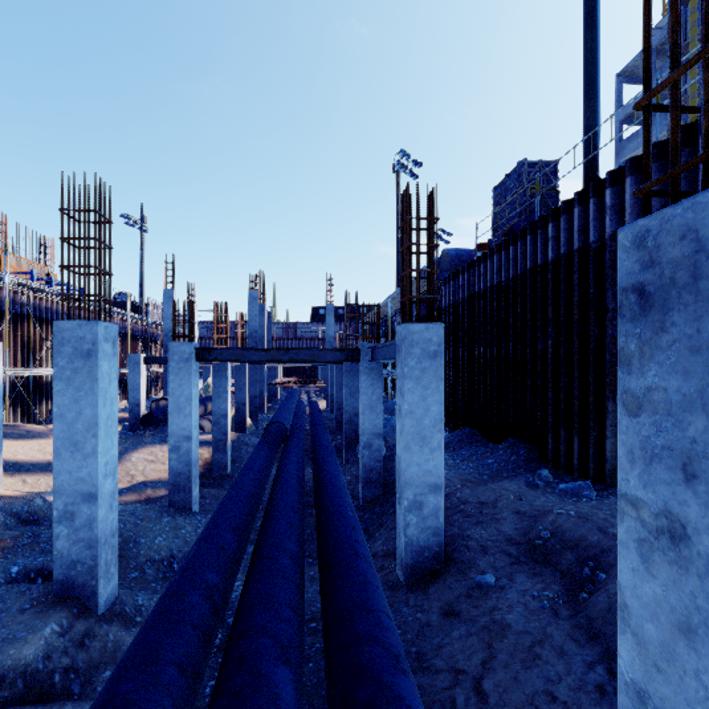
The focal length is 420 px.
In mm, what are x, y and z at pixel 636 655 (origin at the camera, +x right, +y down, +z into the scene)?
(1265, 1353, 1895)

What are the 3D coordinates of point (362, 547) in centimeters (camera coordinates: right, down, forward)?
(9, 237, 512)

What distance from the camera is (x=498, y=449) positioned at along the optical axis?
11893 millimetres

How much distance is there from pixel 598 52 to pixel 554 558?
445 inches

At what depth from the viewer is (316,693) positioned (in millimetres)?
4610

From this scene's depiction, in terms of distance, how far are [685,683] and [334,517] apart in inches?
188

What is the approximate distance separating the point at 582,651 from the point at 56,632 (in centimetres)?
605

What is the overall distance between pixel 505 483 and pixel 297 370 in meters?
47.4

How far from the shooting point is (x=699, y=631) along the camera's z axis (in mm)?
1603

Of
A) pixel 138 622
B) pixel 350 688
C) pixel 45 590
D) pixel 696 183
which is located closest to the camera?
pixel 350 688

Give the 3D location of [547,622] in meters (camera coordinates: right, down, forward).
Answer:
(2.09, 2.90, 4.55)

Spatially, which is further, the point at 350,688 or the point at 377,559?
the point at 377,559

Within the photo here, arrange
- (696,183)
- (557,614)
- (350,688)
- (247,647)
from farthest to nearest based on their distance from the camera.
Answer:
(696,183), (557,614), (247,647), (350,688)

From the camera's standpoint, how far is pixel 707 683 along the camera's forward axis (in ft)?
5.14

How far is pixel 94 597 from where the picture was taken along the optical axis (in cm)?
580

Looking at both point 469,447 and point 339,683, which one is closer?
point 339,683

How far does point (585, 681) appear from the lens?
3717 mm

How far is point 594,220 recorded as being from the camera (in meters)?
8.99

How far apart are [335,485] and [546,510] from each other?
11.9 feet

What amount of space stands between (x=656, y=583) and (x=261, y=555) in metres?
4.07

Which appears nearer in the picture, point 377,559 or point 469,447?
point 377,559

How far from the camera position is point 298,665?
324cm

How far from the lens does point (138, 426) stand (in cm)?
2012
